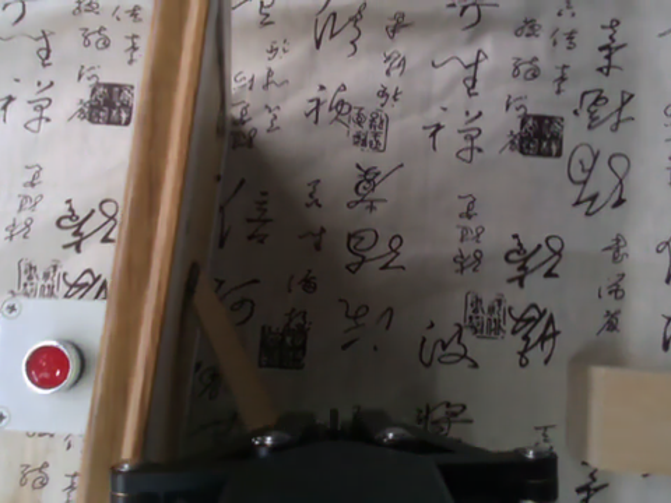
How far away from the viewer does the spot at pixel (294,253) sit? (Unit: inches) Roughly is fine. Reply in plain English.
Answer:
17 inches from the camera.
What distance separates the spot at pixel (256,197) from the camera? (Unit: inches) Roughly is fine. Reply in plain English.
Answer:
The depth is 17 inches.
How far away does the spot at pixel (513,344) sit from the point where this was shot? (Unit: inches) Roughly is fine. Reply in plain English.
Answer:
Approximately 17 inches.
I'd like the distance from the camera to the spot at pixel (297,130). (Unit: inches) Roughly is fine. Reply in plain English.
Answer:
The spot at pixel (297,130) sits about 18 inches away.
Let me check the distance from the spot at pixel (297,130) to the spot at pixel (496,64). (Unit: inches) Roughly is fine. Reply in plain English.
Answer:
6 inches
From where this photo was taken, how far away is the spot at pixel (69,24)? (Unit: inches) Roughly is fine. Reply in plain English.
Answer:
Approximately 18 inches.
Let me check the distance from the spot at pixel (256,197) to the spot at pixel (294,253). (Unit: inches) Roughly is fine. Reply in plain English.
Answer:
Somewhere around 2 inches.
